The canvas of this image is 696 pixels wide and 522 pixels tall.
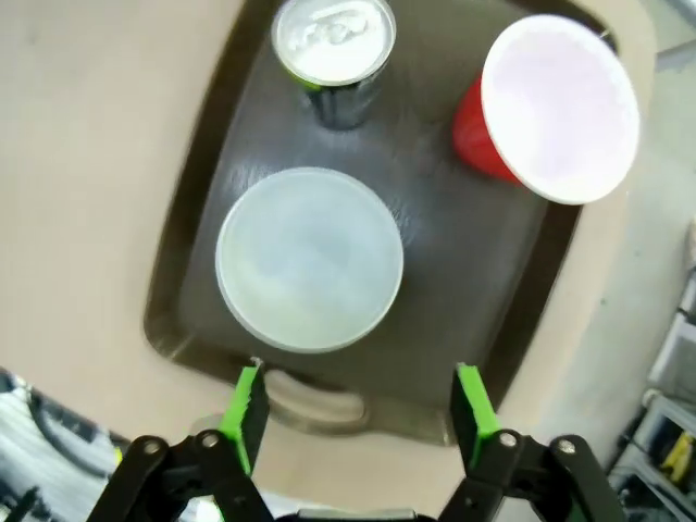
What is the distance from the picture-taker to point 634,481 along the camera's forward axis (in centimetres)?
119.9

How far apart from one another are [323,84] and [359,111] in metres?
0.070

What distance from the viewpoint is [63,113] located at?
26.2 centimetres

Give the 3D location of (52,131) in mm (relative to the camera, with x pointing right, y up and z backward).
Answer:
(-264, 123, -265)

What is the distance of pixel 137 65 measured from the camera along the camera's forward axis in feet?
0.848

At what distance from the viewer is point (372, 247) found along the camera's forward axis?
24.0cm

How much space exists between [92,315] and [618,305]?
1.613m

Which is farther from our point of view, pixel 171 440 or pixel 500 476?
pixel 171 440

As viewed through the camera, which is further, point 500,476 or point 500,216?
point 500,216

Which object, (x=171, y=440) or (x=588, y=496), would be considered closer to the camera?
(x=588, y=496)

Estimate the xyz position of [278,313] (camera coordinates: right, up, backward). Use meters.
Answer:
(-0.045, -0.028, -0.248)

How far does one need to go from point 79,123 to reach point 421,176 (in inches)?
11.37

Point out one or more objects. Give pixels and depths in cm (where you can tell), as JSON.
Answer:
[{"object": "can", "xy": [334, 45], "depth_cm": 15.3}, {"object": "bowl", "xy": [310, 260]}]

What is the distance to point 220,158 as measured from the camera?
0.273 meters

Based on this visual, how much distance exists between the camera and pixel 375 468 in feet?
1.088

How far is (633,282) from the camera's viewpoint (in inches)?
49.91

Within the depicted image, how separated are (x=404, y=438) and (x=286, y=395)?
0.113m

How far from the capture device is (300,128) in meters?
0.271
